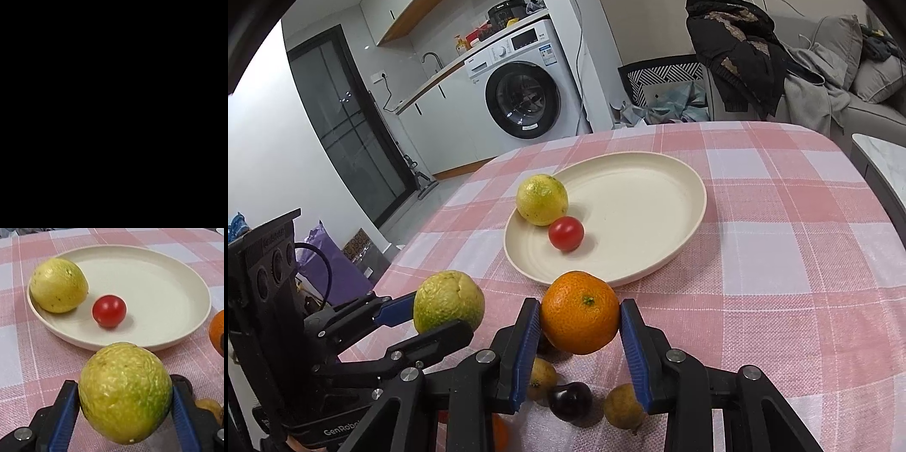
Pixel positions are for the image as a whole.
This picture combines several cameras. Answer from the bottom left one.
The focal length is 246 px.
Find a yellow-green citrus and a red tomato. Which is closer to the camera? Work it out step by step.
Yellow-green citrus: at (125, 392), depth ~ 9.7 cm
Red tomato: at (108, 310), depth ~ 22.2 cm
Compare the depths: 9.7 < 22.2
Closer to the camera: yellow-green citrus
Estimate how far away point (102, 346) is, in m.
0.185
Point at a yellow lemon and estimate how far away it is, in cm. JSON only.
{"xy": [59, 284], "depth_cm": 21.5}
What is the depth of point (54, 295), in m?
0.218
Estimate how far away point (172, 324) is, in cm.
24.8
